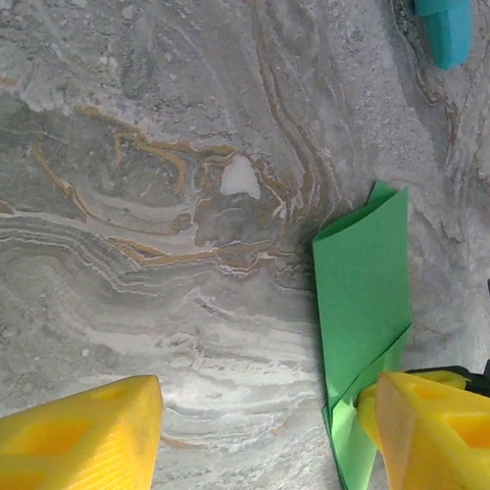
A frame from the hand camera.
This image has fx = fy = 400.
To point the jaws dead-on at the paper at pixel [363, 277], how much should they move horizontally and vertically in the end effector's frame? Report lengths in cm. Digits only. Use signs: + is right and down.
(5.6, 4.4)
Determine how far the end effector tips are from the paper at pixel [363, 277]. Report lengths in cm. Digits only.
15.1
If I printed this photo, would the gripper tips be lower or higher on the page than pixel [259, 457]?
higher
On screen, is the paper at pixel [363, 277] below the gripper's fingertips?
no
